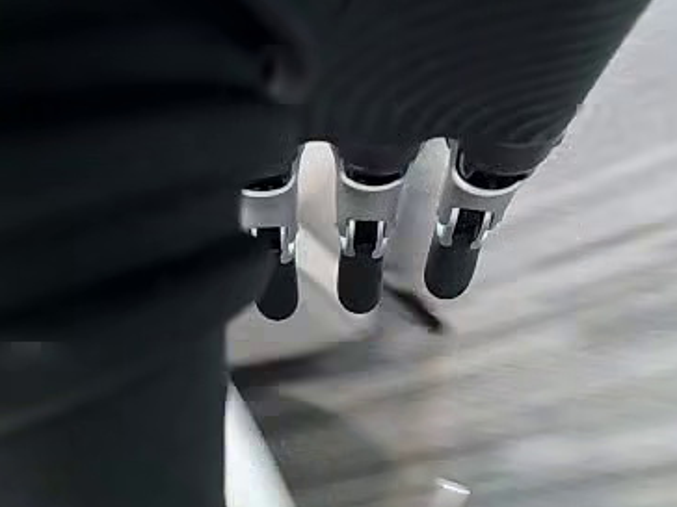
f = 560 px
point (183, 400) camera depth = 60 mm.
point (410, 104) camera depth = 70 mm.
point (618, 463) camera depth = 511 mm.
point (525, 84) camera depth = 75 mm.
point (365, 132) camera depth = 71 mm.
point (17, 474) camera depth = 53 mm.
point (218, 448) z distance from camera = 67 mm.
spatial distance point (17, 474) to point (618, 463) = 573 mm.
